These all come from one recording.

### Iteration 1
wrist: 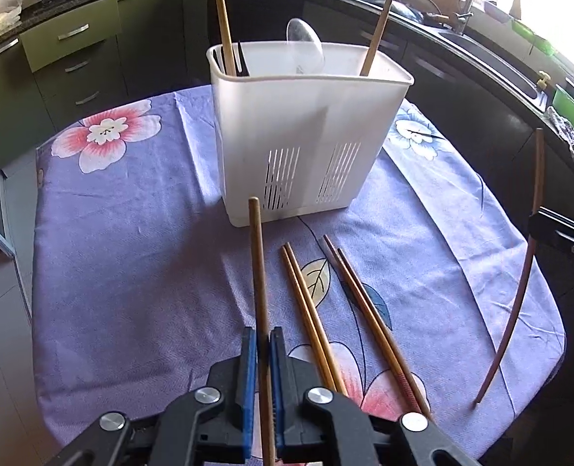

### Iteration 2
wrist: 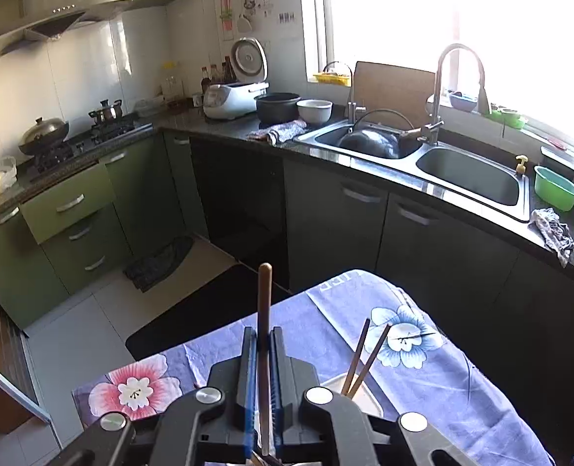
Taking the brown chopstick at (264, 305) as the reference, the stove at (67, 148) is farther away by 1.196 m.
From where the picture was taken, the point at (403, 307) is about 0.525 m away.
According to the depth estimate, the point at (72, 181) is 1.146 m from the camera.
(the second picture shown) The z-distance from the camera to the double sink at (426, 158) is 0.962 m.
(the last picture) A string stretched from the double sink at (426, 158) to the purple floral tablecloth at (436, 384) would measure 0.796 m.
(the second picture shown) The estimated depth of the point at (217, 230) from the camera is 1.652 m.
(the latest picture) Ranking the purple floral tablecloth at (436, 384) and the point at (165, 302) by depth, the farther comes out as the point at (165, 302).
